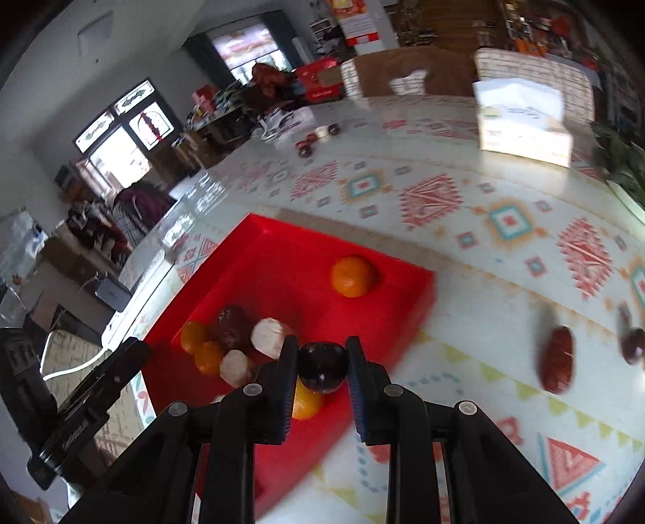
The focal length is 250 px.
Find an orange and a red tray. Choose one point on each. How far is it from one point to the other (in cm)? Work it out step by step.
Orange: pixel (352, 273), depth ≈ 18.5 cm
Red tray: pixel (272, 268), depth ≈ 26.6 cm
Gap in the image plane ≈ 7.6 cm
Depth gap = 26.6 − 18.5 = 8.1 cm
Total distance = √(gap in the image plane² + depth gap²) = √(7.6² + 8.1²) = 11.1 cm
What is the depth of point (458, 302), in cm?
16.5
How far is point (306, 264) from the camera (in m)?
0.25
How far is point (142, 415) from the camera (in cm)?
21.7
